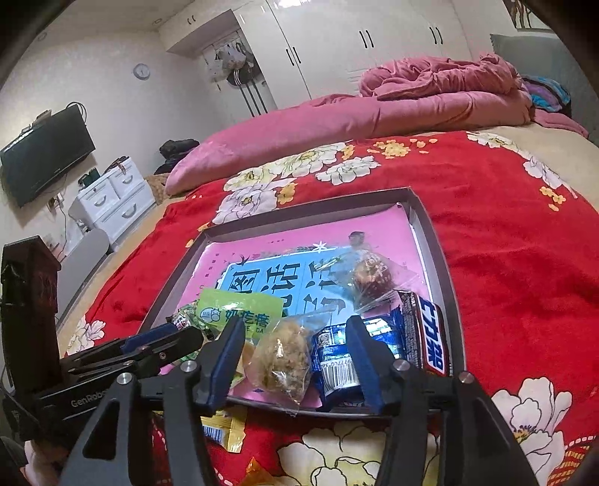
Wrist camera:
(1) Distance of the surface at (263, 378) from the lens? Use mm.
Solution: 133 mm, roughly.
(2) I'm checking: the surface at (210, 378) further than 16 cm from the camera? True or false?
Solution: False
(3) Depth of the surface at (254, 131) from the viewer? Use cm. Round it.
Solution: Estimated at 60 cm.
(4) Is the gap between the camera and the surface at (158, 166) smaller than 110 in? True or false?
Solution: True
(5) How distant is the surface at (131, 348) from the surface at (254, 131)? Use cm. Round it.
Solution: It comes to 65 cm.
